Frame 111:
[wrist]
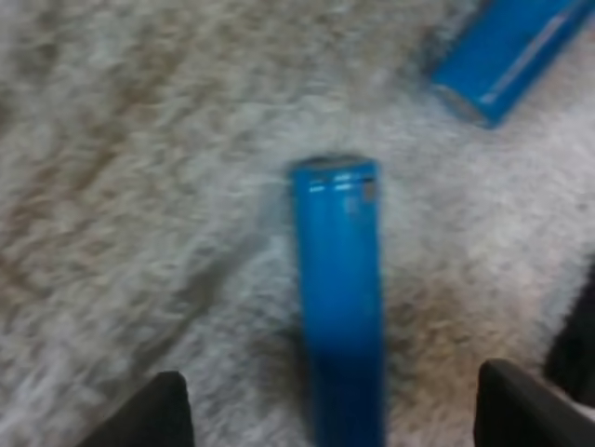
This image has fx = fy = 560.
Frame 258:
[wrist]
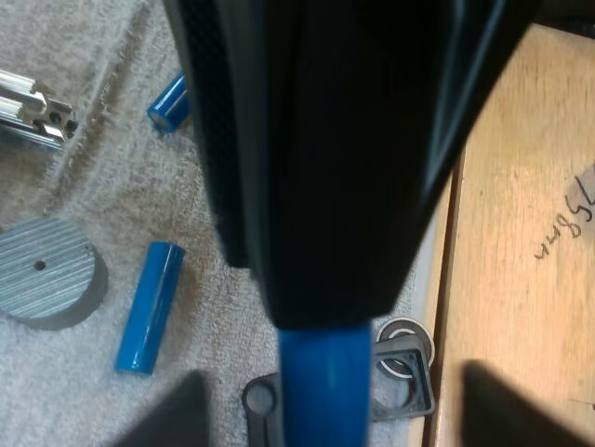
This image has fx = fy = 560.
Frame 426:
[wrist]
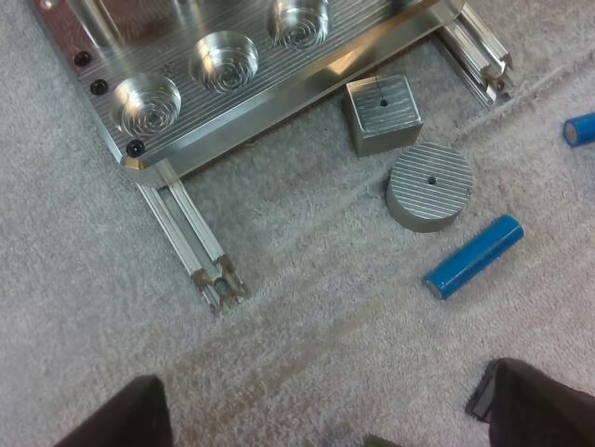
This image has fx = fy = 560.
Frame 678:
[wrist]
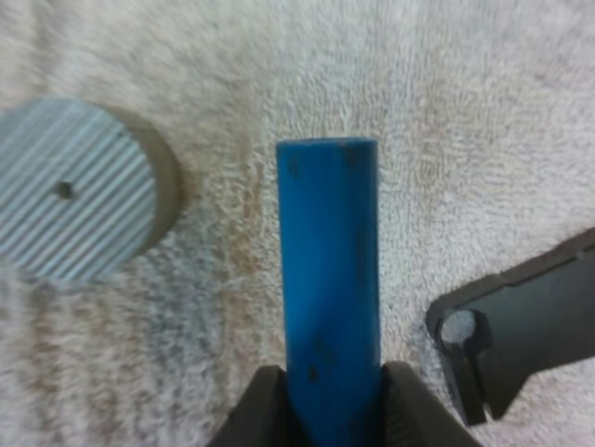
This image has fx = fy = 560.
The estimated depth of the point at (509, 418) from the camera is 19 centimetres.
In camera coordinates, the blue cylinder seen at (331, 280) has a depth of 8 centimetres.
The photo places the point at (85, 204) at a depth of 15 centimetres.
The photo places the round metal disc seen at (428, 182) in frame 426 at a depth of 34 centimetres.
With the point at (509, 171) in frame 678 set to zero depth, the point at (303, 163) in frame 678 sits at -10 centimetres.
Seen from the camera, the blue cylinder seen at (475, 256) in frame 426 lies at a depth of 34 centimetres.
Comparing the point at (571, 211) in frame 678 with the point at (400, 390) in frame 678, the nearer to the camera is the point at (400, 390) in frame 678.
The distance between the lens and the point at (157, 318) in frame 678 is 19 centimetres.
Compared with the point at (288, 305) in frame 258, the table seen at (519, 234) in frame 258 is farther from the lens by 25 centimetres.
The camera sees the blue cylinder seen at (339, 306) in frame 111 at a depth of 12 centimetres.
